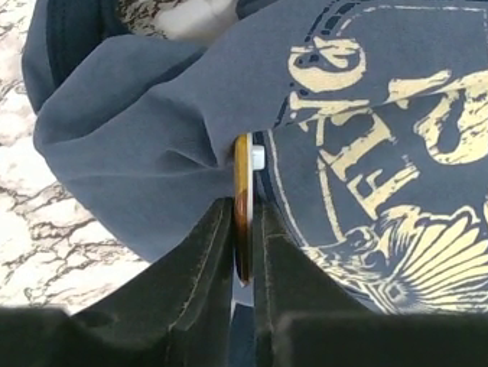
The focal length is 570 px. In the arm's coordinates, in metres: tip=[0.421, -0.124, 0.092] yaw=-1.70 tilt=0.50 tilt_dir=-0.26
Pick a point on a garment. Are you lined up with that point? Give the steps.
Garment: at (413, 54)
Going straight down, the gripper lands at: (238, 121)
Offset right in the image: about 0.043 m
Offset up in the image: about 0.041 m
Image right, in the arm's axes = (cos(yaw), sin(yaw)) = (cos(-1.70), sin(-1.70)) = (-0.129, -0.992)
Image up, in the arm's axes = (-sin(yaw), cos(yaw)) = (0.992, -0.129)
Move = offset right * image right + offset up * image up = 0.043 * (-0.129, -0.992) + 0.041 * (0.992, -0.129) = (0.035, -0.048) m
Target = tip + move = (0.421, -0.124) + (0.035, -0.048) = (0.456, -0.172) m
Length of the move = sqrt(0.035^2 + (-0.048)^2) = 0.059 m
Lined up (within 0.02 m)? 0.059 >= 0.02, so no
